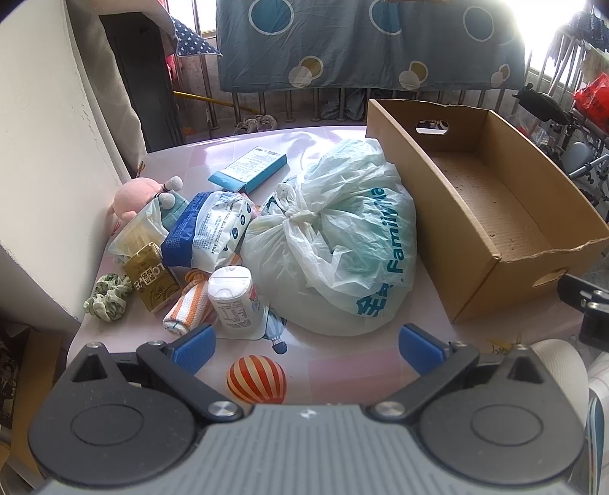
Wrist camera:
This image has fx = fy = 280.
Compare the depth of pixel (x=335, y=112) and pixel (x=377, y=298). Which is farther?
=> pixel (x=335, y=112)
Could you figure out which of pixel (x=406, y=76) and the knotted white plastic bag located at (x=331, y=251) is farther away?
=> pixel (x=406, y=76)
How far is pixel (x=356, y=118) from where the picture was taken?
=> approx. 58.5 in
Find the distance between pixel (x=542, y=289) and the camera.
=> approx. 11.1 in
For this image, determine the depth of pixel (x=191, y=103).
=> approx. 52.9 in
